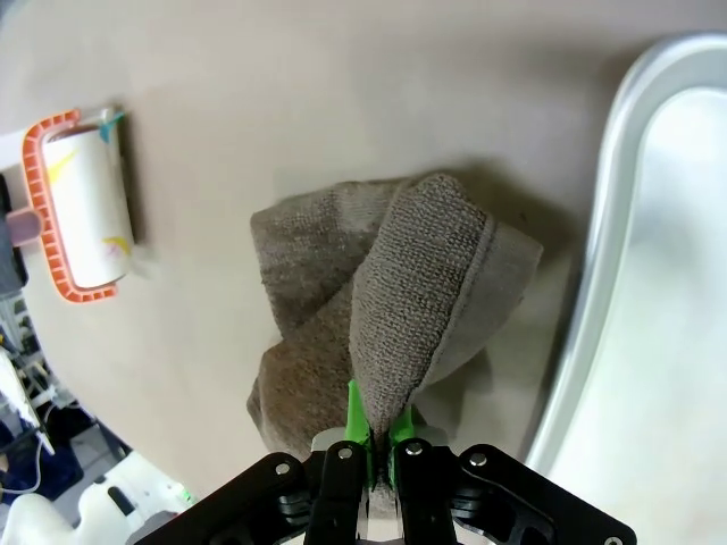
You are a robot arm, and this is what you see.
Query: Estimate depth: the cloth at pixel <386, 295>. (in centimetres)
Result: 11.6
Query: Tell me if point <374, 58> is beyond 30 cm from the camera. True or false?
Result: False
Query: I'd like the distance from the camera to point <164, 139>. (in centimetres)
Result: 23.2
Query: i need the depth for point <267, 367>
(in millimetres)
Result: 195
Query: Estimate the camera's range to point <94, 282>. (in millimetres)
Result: 244
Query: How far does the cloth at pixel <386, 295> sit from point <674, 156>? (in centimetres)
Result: 11.4
